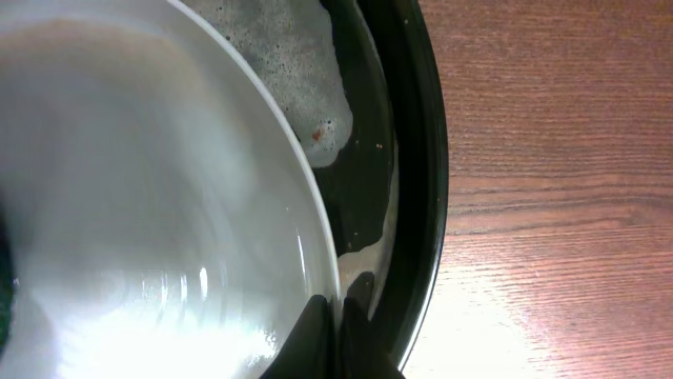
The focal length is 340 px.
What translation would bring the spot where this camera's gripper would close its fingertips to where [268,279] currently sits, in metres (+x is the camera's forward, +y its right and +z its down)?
(0.019, -0.021, -0.005)

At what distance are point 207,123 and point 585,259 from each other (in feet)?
0.65

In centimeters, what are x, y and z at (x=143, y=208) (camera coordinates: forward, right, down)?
(12.1, -6.8, 0.7)

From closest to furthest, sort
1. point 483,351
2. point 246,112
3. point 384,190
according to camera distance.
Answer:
1. point 246,112
2. point 384,190
3. point 483,351

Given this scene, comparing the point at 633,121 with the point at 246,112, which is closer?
the point at 246,112

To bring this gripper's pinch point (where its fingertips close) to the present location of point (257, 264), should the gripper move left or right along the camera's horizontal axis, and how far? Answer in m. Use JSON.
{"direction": "left", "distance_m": 0.025}

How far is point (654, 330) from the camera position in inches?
7.49

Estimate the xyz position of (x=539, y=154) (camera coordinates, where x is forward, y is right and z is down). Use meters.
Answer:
(0.170, 0.103, -0.017)

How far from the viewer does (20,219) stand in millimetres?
122

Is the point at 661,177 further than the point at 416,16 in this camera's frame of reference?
Yes

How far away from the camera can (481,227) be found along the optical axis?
0.17m

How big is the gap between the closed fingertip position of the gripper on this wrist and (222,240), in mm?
48

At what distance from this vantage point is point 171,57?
11.2 cm

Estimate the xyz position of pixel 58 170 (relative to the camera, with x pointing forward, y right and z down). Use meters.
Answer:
(0.120, -0.098, -0.007)

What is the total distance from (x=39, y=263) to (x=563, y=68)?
24.1 centimetres

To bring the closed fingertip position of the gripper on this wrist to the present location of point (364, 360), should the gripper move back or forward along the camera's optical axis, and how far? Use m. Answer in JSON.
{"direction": "back", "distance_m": 0.035}

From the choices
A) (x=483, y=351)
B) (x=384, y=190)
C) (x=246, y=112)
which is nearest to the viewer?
(x=246, y=112)

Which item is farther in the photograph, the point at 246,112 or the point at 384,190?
the point at 384,190

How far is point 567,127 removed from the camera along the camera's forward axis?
0.559 feet

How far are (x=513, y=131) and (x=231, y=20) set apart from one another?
139 mm

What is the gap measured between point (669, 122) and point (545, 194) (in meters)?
0.08

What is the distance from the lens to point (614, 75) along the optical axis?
0.17 meters

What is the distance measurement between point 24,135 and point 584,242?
0.25 metres

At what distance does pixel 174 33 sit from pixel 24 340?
0.405 feet

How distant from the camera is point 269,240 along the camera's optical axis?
0.11 meters

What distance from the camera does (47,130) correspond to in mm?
118

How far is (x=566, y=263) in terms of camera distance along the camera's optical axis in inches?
7.00
